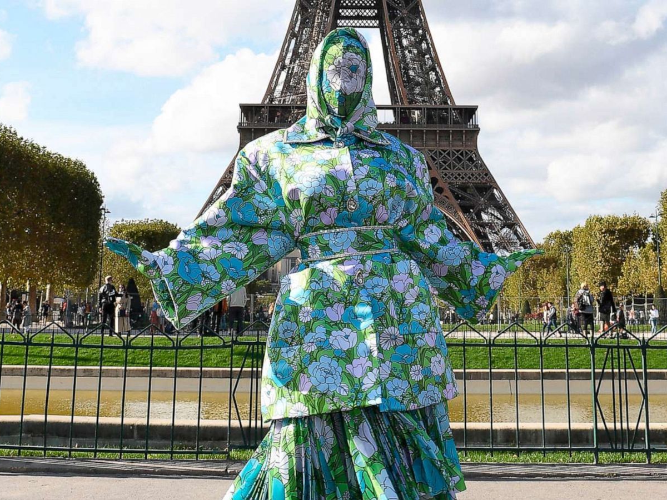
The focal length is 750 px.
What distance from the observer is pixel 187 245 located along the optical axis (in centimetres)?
272

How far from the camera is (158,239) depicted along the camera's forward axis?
50.1 metres

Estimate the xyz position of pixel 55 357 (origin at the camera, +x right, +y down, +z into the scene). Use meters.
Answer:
(-4.15, 1.61, 11.35)

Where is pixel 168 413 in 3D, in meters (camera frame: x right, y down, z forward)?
(-1.72, 1.70, 7.86)

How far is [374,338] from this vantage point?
97.2 inches

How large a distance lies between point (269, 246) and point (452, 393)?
0.85 m

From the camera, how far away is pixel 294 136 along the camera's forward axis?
109 inches

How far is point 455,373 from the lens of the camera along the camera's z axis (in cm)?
1030

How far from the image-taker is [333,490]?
246 centimetres

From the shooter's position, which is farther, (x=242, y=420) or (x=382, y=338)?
(x=242, y=420)

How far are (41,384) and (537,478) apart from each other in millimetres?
8032

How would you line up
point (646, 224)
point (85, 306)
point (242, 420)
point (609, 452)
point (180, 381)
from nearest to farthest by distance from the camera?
point (609, 452), point (242, 420), point (180, 381), point (85, 306), point (646, 224)

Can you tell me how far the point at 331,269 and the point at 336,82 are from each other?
2.27 ft

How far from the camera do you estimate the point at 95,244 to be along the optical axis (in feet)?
101

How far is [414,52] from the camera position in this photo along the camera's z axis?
142 ft

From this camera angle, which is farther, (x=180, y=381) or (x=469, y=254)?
(x=180, y=381)

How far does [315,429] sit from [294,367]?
0.22 m

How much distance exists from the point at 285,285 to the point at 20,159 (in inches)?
1058

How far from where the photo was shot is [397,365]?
8.16 feet

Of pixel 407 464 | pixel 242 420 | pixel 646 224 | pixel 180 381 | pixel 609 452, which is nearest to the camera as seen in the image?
pixel 407 464

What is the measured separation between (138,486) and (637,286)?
42.3 metres

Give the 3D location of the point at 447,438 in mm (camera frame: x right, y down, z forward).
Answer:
(402, 663, 2620)

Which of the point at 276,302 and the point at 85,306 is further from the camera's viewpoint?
the point at 85,306
